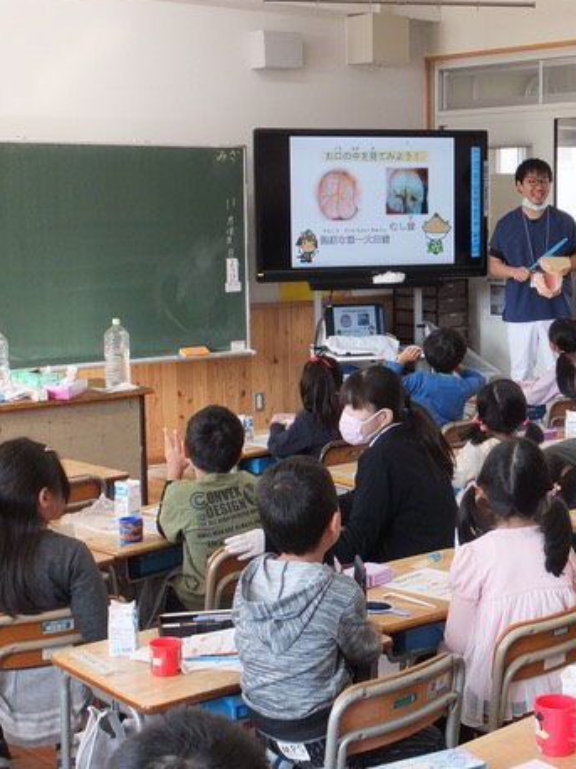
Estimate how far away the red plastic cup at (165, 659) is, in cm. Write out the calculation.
Edges: (164, 636), (164, 677)
True size ≈ 10.2 cm
Size in pixels = 677 - 636 = 41 px
Focal length ≈ 1280 px
Distance = focal length * true size / size in pixels = 1280 * 10.2 / 41 = 318.4 cm
